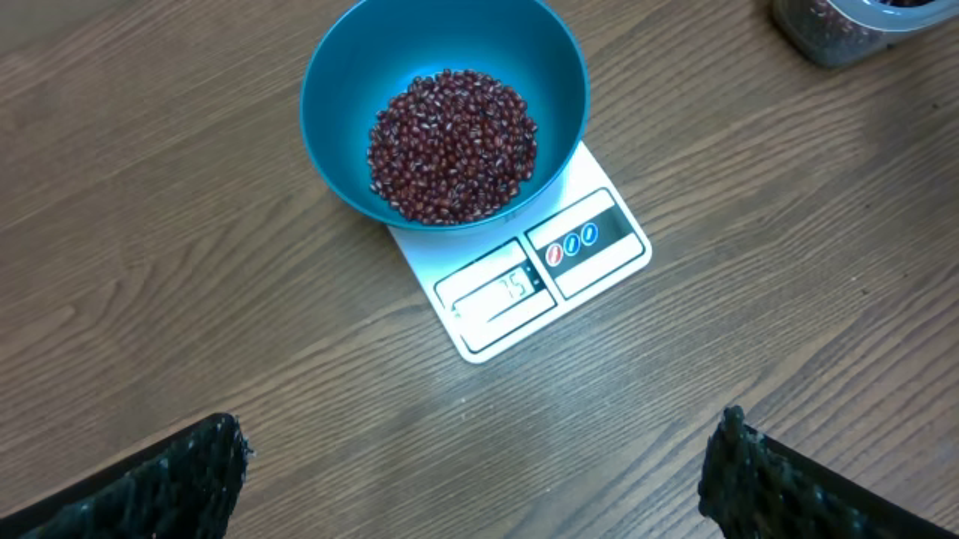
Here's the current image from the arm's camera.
Question: How far to the left or right of where the gripper is pointing is the bowl at x=397, y=39 in cm?
Answer: 5.6 cm to the left

Question: How far to the left or right of where the gripper is pointing is the scale at x=507, y=271 in cm?
Answer: 1.8 cm to the right

Question: From the tips of the fingers, how far forward along the approach axis is the scale at x=507, y=271 in cm?
Answer: 23.1 cm

Question: Tell me the distance between the camera and the bowl at x=397, y=39. Answer in cm.
Answer: 32.4 cm

